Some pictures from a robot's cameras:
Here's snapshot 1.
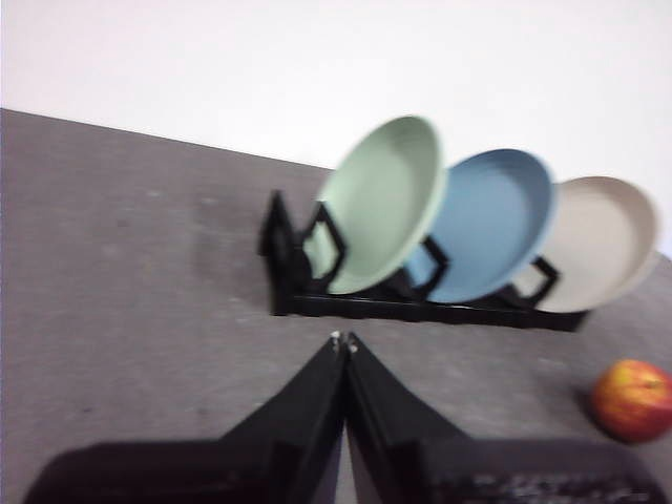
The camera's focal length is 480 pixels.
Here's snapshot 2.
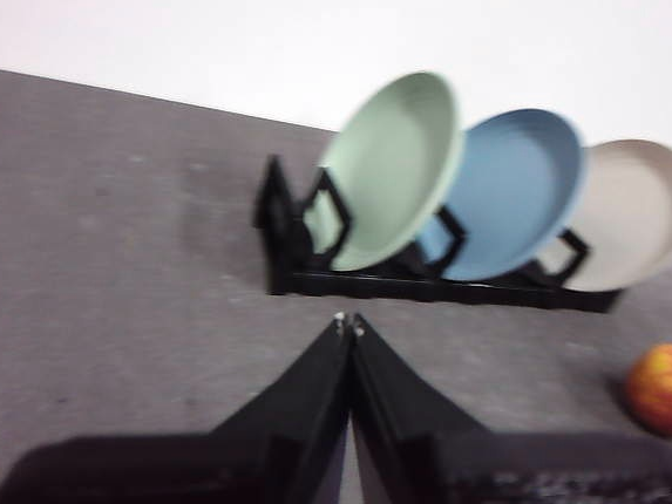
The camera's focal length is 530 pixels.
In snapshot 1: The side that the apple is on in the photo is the right.
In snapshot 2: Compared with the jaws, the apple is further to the right in the image.
